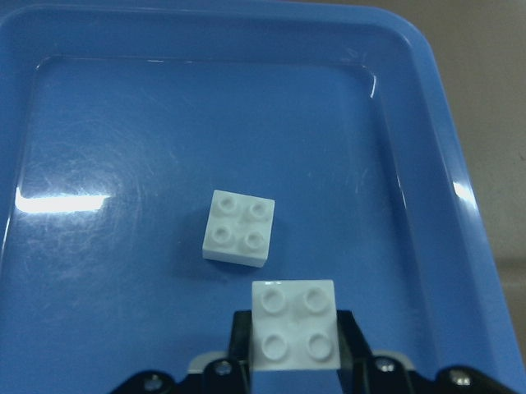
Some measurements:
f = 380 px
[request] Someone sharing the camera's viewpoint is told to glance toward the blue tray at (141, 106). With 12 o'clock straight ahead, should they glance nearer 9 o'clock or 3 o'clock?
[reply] 9 o'clock
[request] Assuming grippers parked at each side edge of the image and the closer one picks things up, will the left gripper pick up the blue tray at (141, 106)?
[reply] Yes
